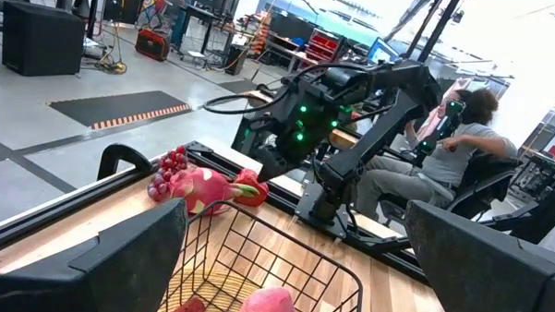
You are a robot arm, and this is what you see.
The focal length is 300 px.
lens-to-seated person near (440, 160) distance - 1.6 meters
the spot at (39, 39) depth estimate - 2.5 meters
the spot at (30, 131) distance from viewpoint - 1.9 meters
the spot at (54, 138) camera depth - 2.0 meters
